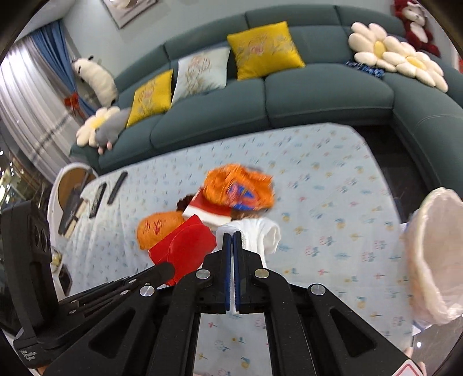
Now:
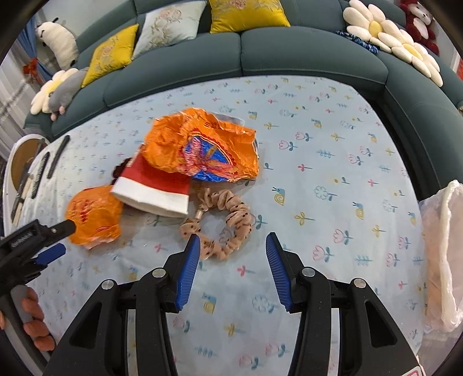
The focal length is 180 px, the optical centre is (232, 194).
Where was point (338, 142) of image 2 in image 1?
[330, 177]
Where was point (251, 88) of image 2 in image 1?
[271, 141]
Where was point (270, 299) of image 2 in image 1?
hidden
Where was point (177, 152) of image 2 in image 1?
[224, 192]
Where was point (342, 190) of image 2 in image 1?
[329, 211]
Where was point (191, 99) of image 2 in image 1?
[229, 152]
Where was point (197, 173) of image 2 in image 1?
[235, 205]
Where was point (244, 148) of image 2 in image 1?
[264, 188]
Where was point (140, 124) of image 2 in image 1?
[193, 169]
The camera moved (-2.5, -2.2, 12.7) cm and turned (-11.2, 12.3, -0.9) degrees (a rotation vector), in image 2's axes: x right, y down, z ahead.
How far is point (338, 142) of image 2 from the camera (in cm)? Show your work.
In image 1: (330, 177)
Lens distortion: too large to triangulate
Estimated depth ≈ 21.2 cm
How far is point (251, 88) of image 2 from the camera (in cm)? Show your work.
In image 1: (271, 141)
Lens distortion: too large to triangulate
Estimated depth ≈ 29.2 cm
